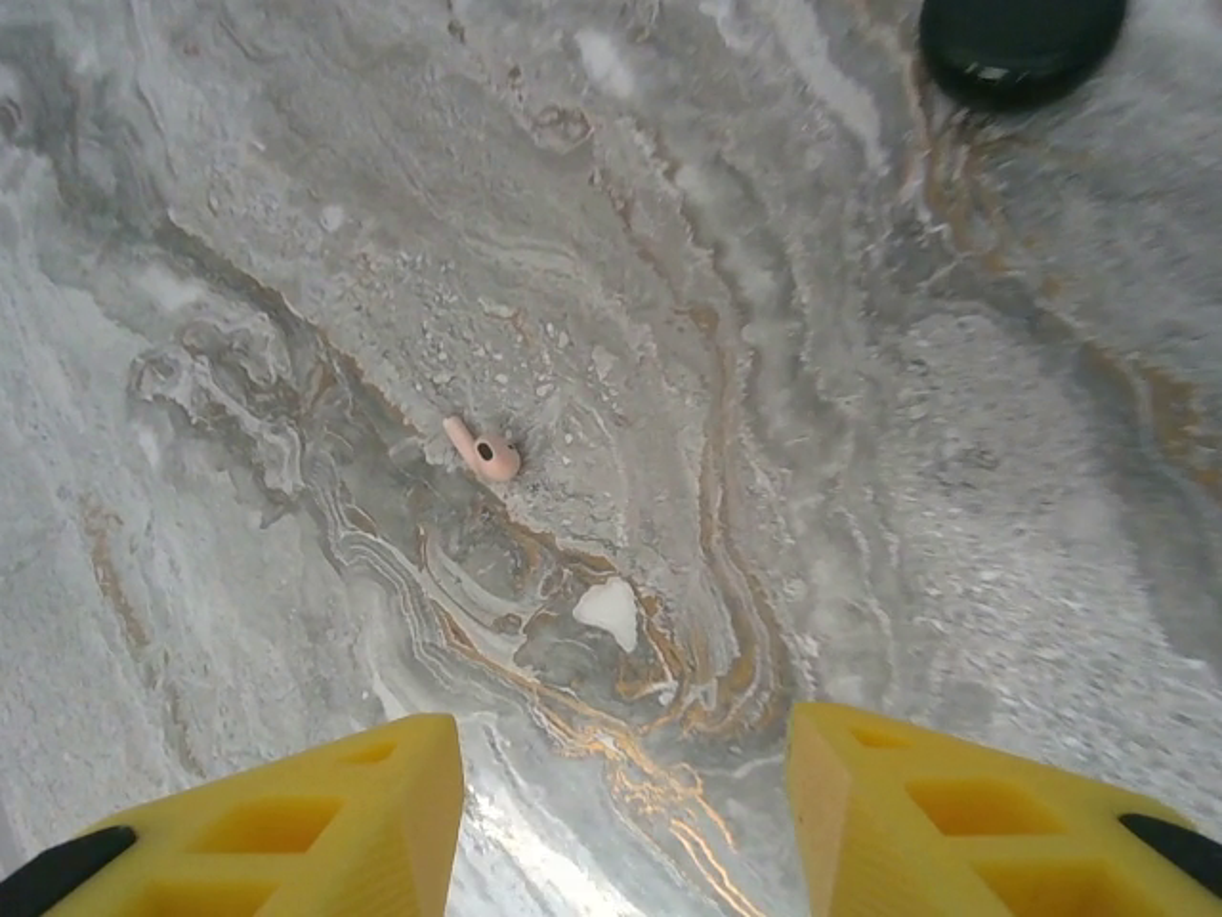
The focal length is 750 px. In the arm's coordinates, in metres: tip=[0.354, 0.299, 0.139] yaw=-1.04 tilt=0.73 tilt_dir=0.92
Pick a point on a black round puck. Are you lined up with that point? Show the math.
Black round puck: pixel (995, 52)
Spot straight below the gripper: (760, 674)
Gap right in the picture ≈ 0.071 m
Gap up in the picture ≈ 0.156 m
Picture right, in the arm's axes = (cos(yaw), sin(yaw)) = (cos(-1.04), sin(-1.04)) = (0.506, -0.862)
Picture up, in the arm's axes = (-sin(yaw), cos(yaw)) = (0.862, 0.506)
Move = gap right · picture right + gap up · picture up = 0.071 · (0.506, -0.862) + 0.156 · (0.862, 0.506) = (0.170, 0.018) m
Goal = tip + move = (0.354, 0.299) + (0.170, 0.018) = (0.524, 0.317) m
Distance to move = √(0.170² + 0.018²) = 0.171 m
Lined up (within 0.02 m)? 0.171 ≥ 0.02, so no
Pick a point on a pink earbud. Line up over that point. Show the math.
Pink earbud: pixel (493, 459)
Spot straight below the gripper: (760, 674)
Gap right in the picture ≈ -0.074 m
Gap up in the picture ≈ 0.061 m
Picture right, in the arm's axes = (cos(yaw), sin(yaw)) = (cos(-1.04), sin(-1.04)) = (0.506, -0.862)
Picture up, in the arm's axes = (-sin(yaw), cos(yaw)) = (0.862, 0.506)
Move = gap right · picture right + gap up · picture up = -0.074 · (0.506, -0.862) + 0.061 · (0.862, 0.506) = (0.015, 0.095) m
Goal = tip + move = (0.354, 0.299) + (0.015, 0.095) = (0.369, 0.394) m
Distance to move = √(0.015² + 0.095²) = 0.096 m
Lined up before the move (within 0.02 m)? 0.096 ≥ 0.02, so no
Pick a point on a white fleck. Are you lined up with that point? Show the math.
White fleck: pixel (608, 606)
Spot straight below the gripper: (760, 674)
Gap right in the picture ≈ -0.044 m
Gap up in the picture ≈ 0.018 m
Picture right, in the arm's axes = (cos(yaw), sin(yaw)) = (cos(-1.04), sin(-1.04)) = (0.506, -0.862)
Picture up, in the arm's axes = (-sin(yaw), cos(yaw)) = (0.862, 0.506)
Move = gap right · picture right + gap up · picture up = -0.044 · (0.506, -0.862) + 0.018 · (0.862, 0.506) = (-0.007, 0.047) m
Goal = tip + move = (0.354, 0.299) + (-0.007, 0.047) = (0.347, 0.346) m
Distance to move = √((-0.007)² + 0.047²) = 0.048 m
Lined up (within 0.02 m)? 0.048 ≥ 0.02, so no
